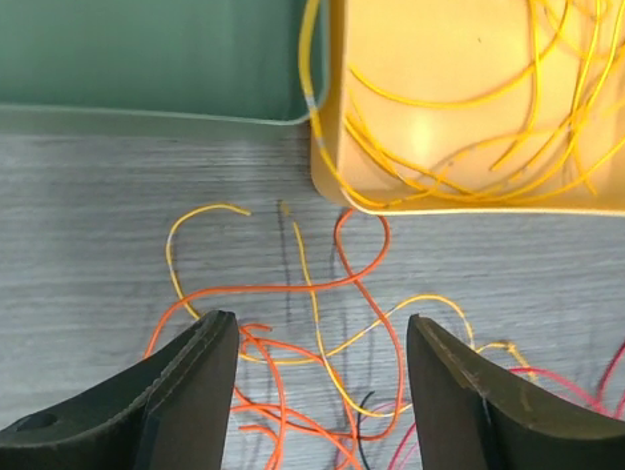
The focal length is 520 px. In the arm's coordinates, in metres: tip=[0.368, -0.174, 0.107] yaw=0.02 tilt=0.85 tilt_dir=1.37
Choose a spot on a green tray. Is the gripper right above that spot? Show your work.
Green tray: pixel (36, 36)
Going straight down, the gripper lands at: (275, 292)
Offset right in the image ≈ -0.095 m
Offset up in the image ≈ 0.104 m
Image right, in the arm's axes = (cos(yaw), sin(yaw)) = (cos(0.02), sin(0.02)) = (1.000, 0.020)
Image up, in the arm's axes = (-sin(yaw), cos(yaw)) = (-0.020, 1.000)
Move = offset right × image right + offset up × image up = -0.095 × (1.000, 0.020) + 0.104 × (-0.020, 1.000) = (-0.097, 0.102) m
Target = tip + move = (0.368, -0.174) + (-0.097, 0.102) = (0.271, -0.072) m
Length of the move = √((-0.097)² + 0.102²) = 0.141 m
Lined up (within 0.02 m)? 0.141 ≥ 0.02, so no
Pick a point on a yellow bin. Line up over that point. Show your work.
Yellow bin: pixel (435, 33)
Going straight down, the gripper lands at: (275, 292)
Offset right in the image ≈ 0.071 m
Offset up in the image ≈ 0.117 m
Image right, in the arm's axes = (cos(yaw), sin(yaw)) = (cos(0.02), sin(0.02)) = (1.000, 0.020)
Image up, in the arm's axes = (-sin(yaw), cos(yaw)) = (-0.020, 1.000)
Move = offset right × image right + offset up × image up = 0.071 × (1.000, 0.020) + 0.117 × (-0.020, 1.000) = (0.069, 0.118) m
Target = tip + move = (0.368, -0.174) + (0.069, 0.118) = (0.437, -0.056) m
Length of the move = √(0.069² + 0.118²) = 0.137 m
Lined up to begin with (within 0.02 m)? 0.137 ≥ 0.02, so no
